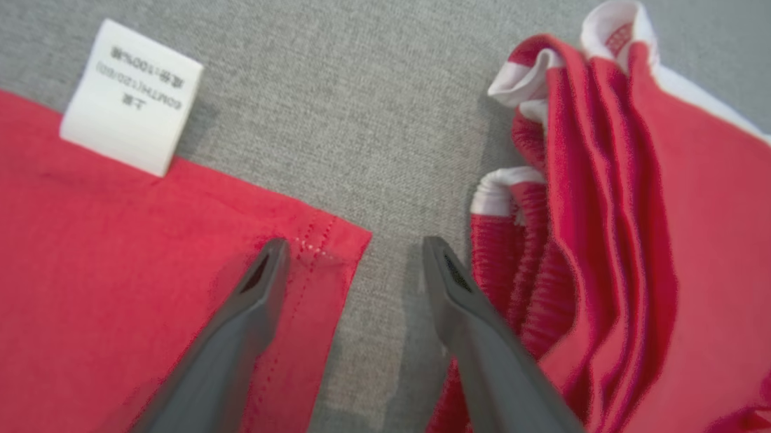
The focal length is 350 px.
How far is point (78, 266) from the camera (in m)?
0.088
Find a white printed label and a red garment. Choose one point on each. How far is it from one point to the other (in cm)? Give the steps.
White printed label: pixel (132, 101), depth: about 8.4 cm
Red garment: pixel (72, 259), depth: about 8.8 cm
Offset in the image plane: about 4.3 cm
Depth offset = 8.8 - 8.4 = 0.4 cm
Straight-line distance = sqrt(offset in the image plane^2 + depth offset^2) = sqrt(4.3^2 + 0.4^2) = 4.3 cm
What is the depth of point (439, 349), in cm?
11.0
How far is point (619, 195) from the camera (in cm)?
7.8
